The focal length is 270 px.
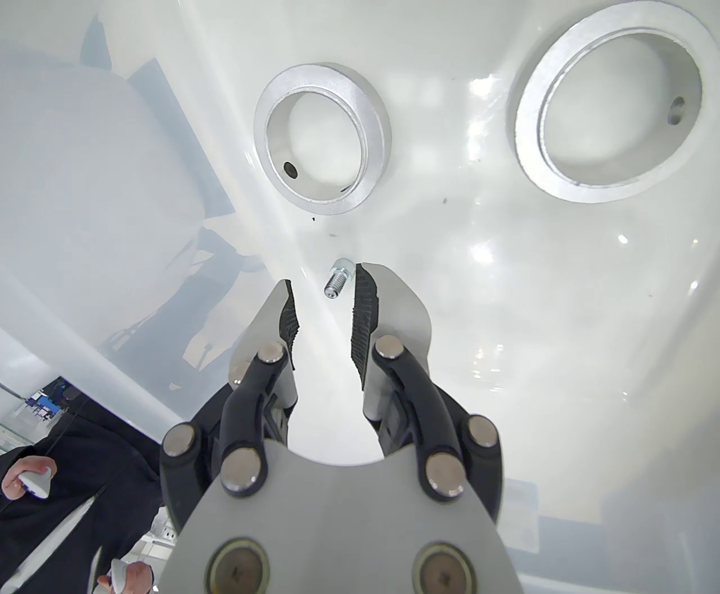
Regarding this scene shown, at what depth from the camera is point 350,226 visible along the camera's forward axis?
126 mm

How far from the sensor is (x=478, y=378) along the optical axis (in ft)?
0.568

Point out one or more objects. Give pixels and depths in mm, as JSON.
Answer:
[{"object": "bolt", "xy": [337, 277], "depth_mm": 139}]

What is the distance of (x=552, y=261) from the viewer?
10.5 centimetres

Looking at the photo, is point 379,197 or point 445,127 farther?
point 379,197

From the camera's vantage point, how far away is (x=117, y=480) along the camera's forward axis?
60.6 cm

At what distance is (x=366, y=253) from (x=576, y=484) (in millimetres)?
304

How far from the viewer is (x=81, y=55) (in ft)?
0.353

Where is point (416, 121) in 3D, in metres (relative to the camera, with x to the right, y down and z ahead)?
(0.023, -0.056, 0.089)

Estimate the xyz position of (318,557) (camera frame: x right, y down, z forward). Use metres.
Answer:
(-0.005, 0.047, 0.045)

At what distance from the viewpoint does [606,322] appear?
115mm

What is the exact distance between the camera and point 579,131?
0.248 ft

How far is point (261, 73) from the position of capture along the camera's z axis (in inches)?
3.69

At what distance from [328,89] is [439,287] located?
0.094 meters

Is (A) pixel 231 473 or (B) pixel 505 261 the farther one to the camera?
(B) pixel 505 261

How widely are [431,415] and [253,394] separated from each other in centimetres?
4.8

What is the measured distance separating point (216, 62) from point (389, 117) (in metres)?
0.068

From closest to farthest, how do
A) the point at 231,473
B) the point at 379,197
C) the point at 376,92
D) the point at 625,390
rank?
the point at 231,473 < the point at 376,92 < the point at 379,197 < the point at 625,390
